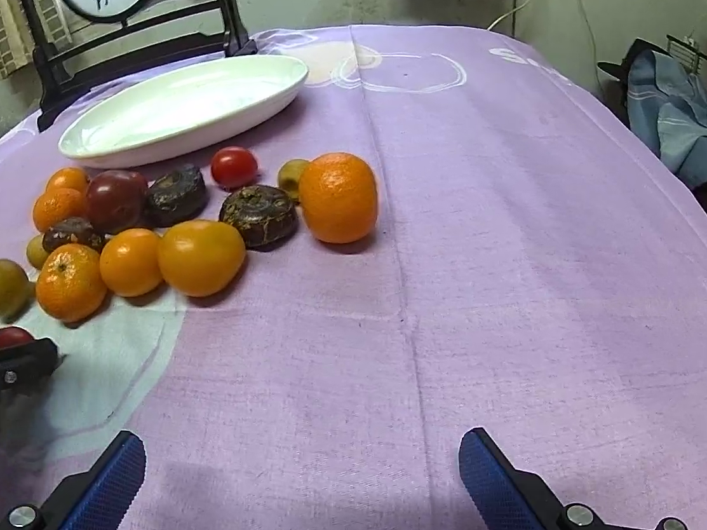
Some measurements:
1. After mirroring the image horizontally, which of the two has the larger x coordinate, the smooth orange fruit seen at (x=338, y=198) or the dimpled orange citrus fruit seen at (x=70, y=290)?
The dimpled orange citrus fruit.
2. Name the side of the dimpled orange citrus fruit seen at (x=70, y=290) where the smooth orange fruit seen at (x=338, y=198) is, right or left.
Right.
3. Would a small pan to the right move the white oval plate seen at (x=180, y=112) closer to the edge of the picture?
Yes.
